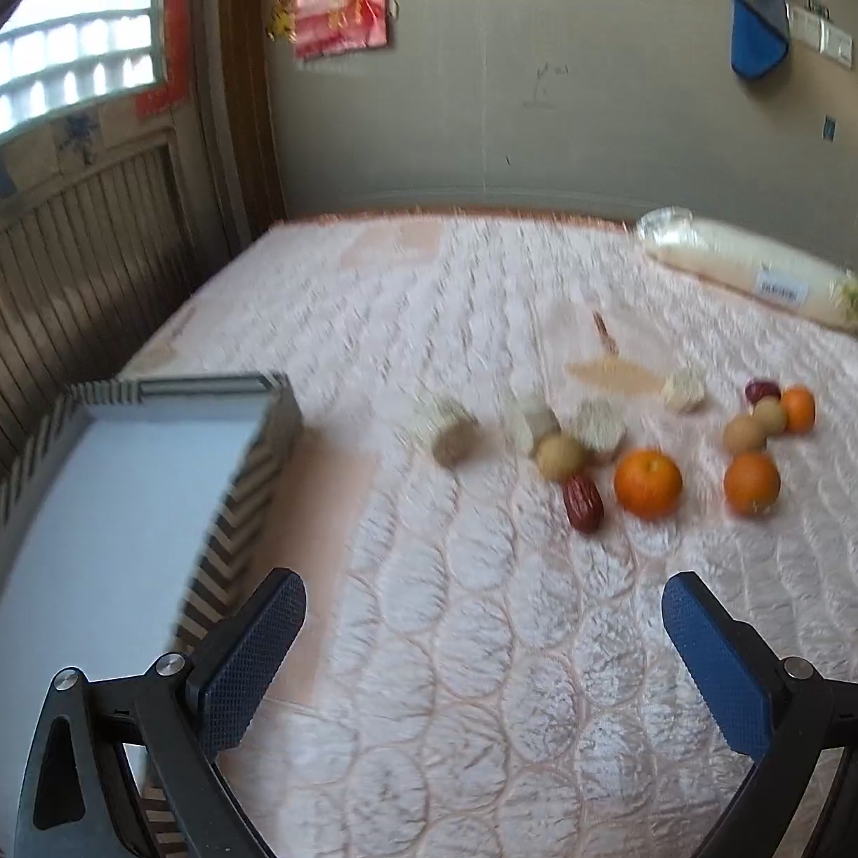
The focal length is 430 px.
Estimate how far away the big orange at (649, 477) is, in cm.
20.3
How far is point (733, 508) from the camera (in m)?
0.20
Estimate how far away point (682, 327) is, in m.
0.33
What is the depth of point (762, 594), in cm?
17.0
